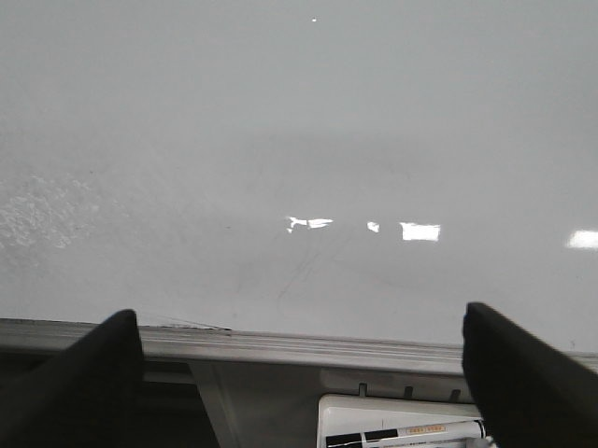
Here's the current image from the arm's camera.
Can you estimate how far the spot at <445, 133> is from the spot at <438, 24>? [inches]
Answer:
The distance is about 2.6 inches.
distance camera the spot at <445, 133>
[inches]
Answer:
About 11.3 inches from the camera.
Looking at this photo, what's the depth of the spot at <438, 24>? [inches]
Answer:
I'd estimate 11.1 inches.
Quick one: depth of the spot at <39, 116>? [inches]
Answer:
Maybe 12.3 inches.
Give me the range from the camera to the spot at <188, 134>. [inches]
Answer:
Estimated at 11.9 inches.
